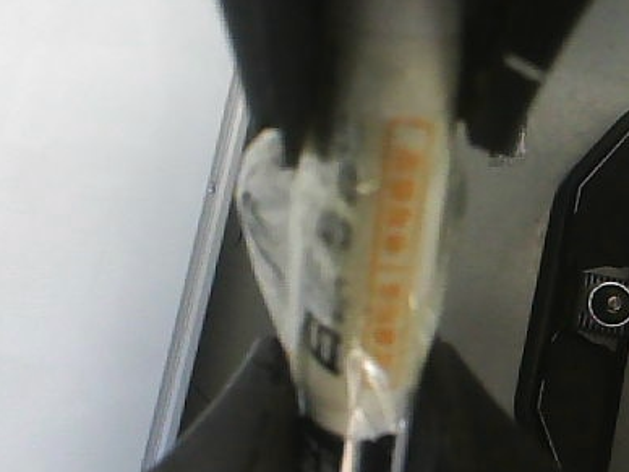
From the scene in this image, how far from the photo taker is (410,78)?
7.7 centimetres

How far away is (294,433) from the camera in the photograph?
0.338 ft

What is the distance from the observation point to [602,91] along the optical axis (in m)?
1.036

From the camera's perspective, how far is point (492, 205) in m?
1.044

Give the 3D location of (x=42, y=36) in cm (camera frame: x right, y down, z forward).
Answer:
(-11.6, -8.5, 34.7)

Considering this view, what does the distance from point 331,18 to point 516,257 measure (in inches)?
39.09

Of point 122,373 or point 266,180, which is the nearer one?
point 266,180

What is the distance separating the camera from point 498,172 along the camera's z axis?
1047 mm

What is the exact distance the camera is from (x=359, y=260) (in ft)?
0.287

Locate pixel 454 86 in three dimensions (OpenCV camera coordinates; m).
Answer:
(0.014, -0.015, 0.079)

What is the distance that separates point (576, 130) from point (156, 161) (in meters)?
0.772

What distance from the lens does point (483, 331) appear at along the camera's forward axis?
103.0 cm

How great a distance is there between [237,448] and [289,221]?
26 mm

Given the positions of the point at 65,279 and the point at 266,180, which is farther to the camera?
the point at 65,279

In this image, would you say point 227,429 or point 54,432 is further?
point 54,432

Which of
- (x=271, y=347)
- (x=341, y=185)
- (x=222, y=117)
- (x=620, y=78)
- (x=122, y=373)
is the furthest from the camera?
(x=620, y=78)

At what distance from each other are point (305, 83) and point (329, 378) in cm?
3.8

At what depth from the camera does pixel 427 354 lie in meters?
0.100

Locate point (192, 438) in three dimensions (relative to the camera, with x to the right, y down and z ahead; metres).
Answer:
(-0.013, 0.022, 0.089)

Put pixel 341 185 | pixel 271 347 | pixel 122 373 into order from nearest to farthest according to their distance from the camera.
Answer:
pixel 341 185
pixel 271 347
pixel 122 373

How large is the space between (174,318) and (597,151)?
723mm

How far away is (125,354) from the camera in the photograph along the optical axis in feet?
1.308

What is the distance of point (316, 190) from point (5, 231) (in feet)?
0.948
